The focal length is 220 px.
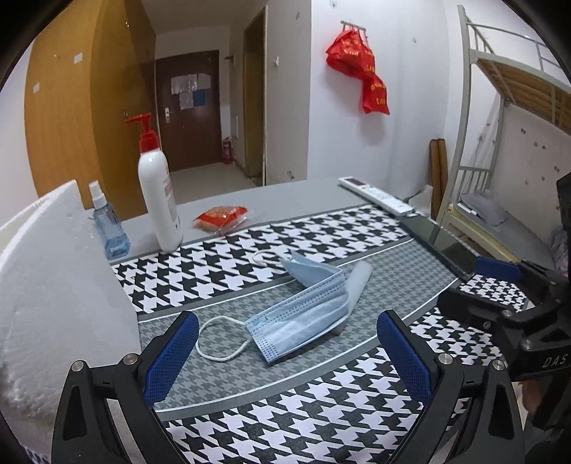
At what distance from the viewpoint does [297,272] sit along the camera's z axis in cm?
22.9

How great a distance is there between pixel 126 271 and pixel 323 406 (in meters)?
0.302

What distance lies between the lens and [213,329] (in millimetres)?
196

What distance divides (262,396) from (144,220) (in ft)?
1.282

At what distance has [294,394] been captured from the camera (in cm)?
14.8

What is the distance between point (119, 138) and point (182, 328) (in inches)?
71.47

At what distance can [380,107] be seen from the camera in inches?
44.72

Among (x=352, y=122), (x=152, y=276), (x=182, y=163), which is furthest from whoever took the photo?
(x=182, y=163)

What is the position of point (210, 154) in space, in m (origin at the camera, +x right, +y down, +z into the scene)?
(-1.303, -1.605, 3.330)

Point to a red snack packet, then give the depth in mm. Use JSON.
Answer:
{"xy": [221, 218], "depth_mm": 325}

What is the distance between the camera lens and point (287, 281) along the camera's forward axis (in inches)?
9.92

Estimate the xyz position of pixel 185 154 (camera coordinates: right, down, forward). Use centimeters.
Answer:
(-169.9, -156.8, 313.7)

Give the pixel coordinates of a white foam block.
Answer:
(54, 286)

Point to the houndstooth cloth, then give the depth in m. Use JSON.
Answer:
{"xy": [286, 410], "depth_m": 0.136}

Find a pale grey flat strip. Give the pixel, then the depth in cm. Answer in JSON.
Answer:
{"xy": [359, 286], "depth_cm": 23.1}

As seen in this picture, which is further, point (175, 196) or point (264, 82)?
point (175, 196)

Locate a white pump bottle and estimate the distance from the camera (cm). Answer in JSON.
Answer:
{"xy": [159, 196], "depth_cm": 24.4}

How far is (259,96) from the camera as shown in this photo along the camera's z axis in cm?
211.7

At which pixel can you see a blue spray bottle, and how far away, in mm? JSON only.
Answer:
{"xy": [109, 225], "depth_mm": 256}

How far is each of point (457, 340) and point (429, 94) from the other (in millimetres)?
2123

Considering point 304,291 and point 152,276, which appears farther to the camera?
point 152,276

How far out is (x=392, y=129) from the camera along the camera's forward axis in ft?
4.480

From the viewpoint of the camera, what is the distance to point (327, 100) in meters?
1.085
